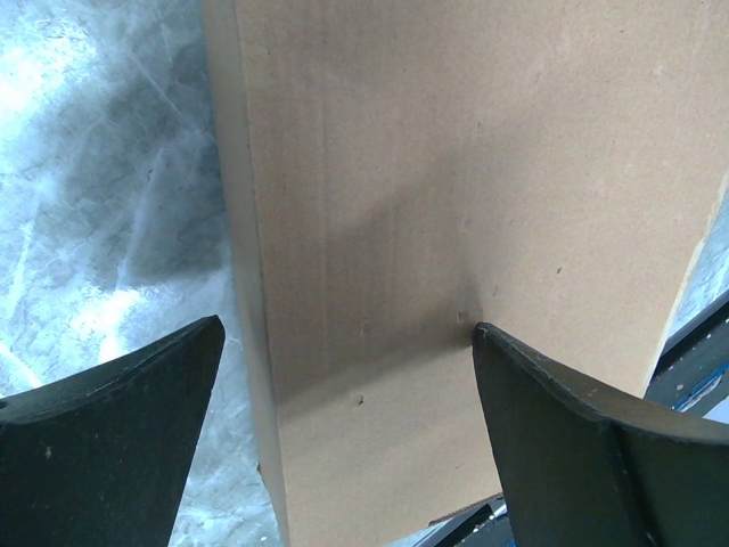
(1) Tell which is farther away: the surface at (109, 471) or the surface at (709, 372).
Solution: the surface at (709, 372)
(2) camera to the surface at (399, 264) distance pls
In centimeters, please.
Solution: 12.6 centimeters
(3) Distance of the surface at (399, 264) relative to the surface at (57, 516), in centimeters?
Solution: 9.1 centimeters
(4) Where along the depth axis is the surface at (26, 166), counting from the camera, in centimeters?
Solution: 13.1 centimeters
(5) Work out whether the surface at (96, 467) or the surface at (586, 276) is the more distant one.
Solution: the surface at (586, 276)
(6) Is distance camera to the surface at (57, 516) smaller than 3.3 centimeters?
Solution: no
